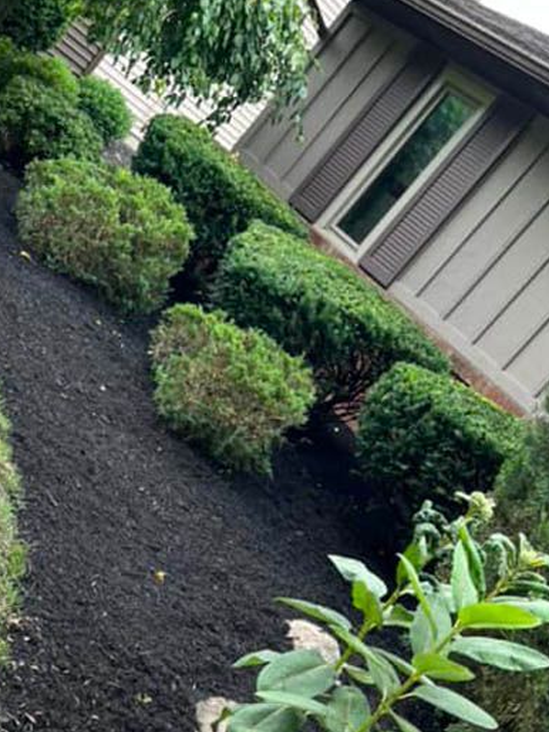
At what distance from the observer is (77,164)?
640 cm

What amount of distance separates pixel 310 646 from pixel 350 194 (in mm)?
7929

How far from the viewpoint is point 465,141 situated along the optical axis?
1026cm

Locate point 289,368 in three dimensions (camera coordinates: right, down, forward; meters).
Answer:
(0.08, 0.02, 5.48)

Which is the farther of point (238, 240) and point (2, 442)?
point (238, 240)

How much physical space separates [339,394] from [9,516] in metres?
3.44

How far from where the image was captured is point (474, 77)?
1038 cm

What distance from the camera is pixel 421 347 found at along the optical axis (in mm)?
6616

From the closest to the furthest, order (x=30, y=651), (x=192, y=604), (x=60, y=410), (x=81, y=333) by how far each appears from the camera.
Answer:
(x=30, y=651) → (x=192, y=604) → (x=60, y=410) → (x=81, y=333)

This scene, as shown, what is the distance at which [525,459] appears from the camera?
14.8 feet

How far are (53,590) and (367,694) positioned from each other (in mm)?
1686

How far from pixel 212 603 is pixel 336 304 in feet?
9.30

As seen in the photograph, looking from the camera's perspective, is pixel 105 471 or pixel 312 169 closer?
pixel 105 471

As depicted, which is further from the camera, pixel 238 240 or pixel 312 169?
pixel 312 169

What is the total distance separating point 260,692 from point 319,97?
10460 mm

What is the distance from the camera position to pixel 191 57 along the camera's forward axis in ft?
25.0

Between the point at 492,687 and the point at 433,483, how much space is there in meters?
1.52

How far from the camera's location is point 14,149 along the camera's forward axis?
7.26 meters

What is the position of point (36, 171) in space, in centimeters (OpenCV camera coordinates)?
(-161, -131, 640)

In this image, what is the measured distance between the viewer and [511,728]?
4.09 m

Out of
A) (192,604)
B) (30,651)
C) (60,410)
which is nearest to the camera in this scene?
(30,651)

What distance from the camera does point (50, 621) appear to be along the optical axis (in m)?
3.12

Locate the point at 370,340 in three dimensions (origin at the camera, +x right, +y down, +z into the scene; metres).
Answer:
(0.64, -0.17, 6.39)
